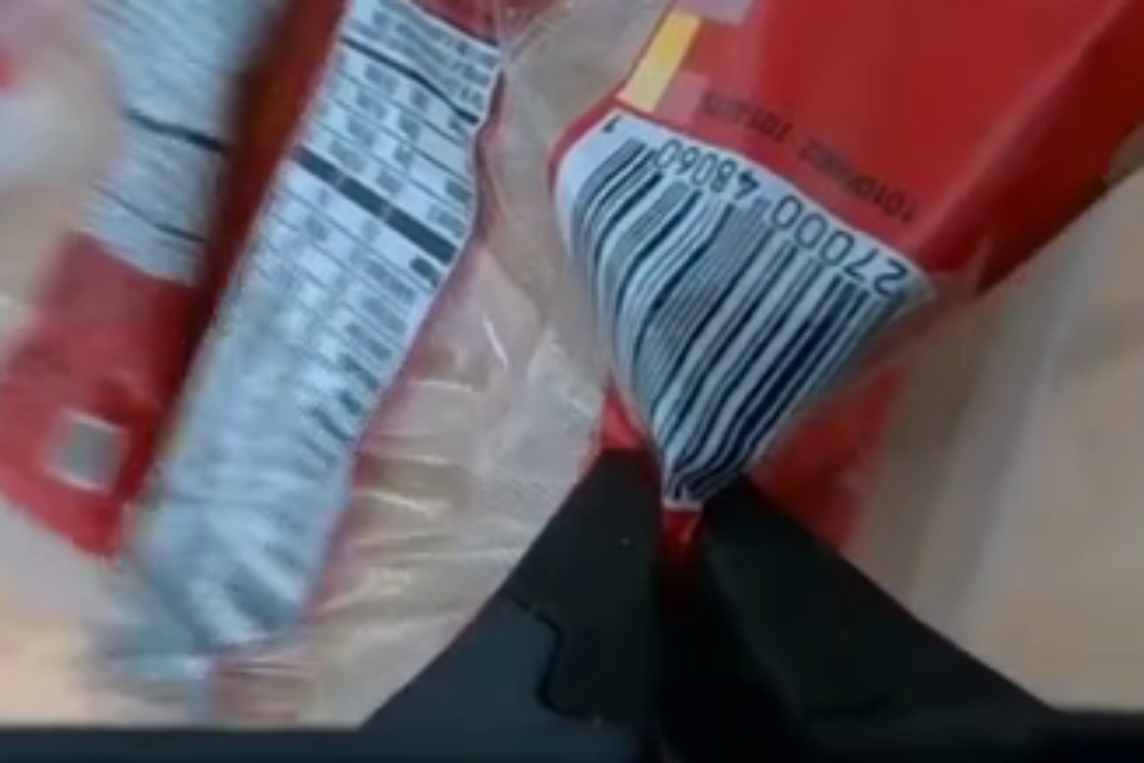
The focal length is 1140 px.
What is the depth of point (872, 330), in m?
0.09
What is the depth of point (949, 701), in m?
0.06
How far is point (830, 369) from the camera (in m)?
0.09
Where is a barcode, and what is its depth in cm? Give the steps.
Location: (743, 285)
Opposite edges: (571, 153), (809, 400)
Apparent span = √((809 - 571)² + (400 - 153)²) = 343 px
True span ≈ 3.1 cm
Depth = focal length · true span / apparent span = 1140 · 3.1 / 343 = 10.3 cm
